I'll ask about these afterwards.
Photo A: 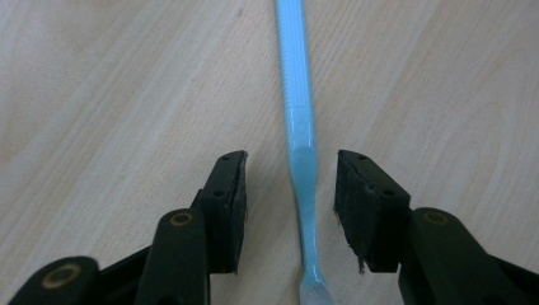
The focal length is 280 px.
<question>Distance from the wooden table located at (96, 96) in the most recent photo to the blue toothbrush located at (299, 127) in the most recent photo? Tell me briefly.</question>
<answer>Approximately 3.6 inches.</answer>
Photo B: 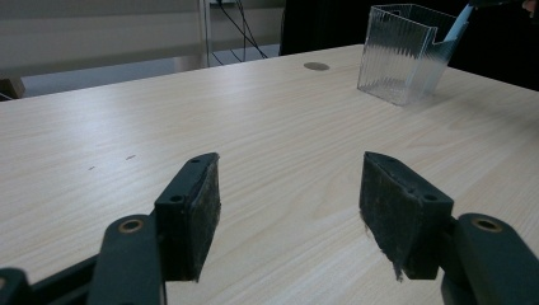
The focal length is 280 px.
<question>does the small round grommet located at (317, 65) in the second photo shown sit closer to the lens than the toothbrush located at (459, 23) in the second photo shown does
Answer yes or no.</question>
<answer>No.</answer>
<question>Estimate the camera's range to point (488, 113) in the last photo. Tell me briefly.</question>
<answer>The camera is 15.2 inches from point (488, 113) in the last photo.</answer>
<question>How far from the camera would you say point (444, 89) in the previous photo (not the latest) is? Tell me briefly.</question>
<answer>It's about 5.2 inches away.</answer>
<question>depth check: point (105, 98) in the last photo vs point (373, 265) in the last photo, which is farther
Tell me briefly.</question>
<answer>Point (105, 98) in the last photo sits farther back.</answer>
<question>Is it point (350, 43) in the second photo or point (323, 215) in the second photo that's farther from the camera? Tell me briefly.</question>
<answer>Probably point (350, 43) in the second photo.</answer>
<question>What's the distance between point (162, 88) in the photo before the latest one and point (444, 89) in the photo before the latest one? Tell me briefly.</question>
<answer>5.2 inches</answer>
